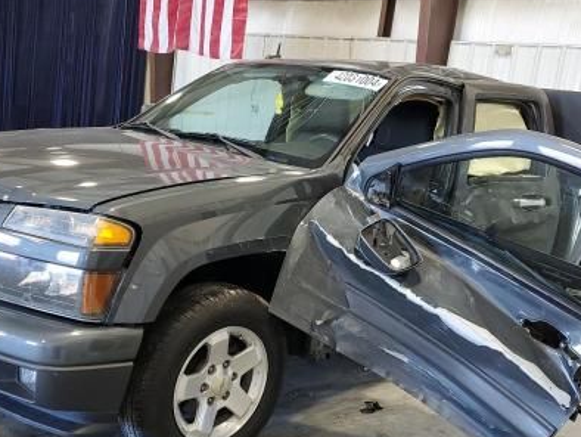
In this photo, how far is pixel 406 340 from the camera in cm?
243

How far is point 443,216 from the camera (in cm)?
268

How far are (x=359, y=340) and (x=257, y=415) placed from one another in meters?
0.55

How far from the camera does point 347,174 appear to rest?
2.93 m

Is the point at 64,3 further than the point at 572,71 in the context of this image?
Yes

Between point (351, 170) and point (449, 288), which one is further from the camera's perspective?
point (351, 170)

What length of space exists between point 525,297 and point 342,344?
64 cm

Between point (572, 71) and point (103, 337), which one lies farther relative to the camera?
point (572, 71)

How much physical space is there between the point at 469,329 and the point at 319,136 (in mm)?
1150

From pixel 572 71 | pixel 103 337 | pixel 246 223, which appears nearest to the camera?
pixel 103 337

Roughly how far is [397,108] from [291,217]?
0.89 meters

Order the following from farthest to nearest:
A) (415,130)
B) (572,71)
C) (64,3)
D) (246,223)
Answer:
(64,3) > (572,71) > (415,130) > (246,223)

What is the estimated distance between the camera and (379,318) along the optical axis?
2.46m

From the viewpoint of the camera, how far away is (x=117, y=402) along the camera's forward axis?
87.9 inches

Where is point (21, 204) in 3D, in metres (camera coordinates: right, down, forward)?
(-0.86, -0.04, 2.27)

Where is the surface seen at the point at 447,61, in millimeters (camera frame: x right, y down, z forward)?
(2026, -2018, 9288)

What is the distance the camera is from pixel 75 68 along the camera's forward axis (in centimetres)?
1292

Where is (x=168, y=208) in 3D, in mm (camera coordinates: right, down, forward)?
(-401, -30, 2337)

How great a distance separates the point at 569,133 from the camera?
4.29 meters

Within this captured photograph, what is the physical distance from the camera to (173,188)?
2.42 metres

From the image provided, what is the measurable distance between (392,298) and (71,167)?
1.23 m

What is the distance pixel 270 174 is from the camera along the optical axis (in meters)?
2.73

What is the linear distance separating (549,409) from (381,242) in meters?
0.78
